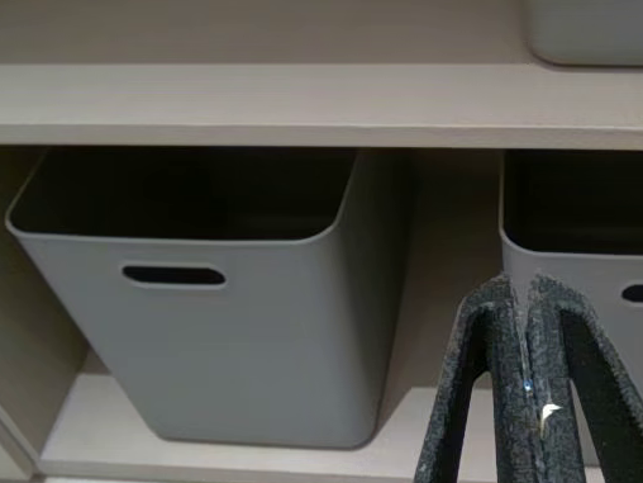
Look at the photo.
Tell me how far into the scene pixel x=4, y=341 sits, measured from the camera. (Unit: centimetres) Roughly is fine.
79 centimetres
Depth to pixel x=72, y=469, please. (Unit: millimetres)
848 millimetres
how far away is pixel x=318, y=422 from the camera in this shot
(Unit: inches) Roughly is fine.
30 inches
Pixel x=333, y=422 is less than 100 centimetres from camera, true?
yep
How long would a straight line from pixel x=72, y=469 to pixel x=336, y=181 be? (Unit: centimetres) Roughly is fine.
39 centimetres
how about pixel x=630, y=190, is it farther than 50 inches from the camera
nope
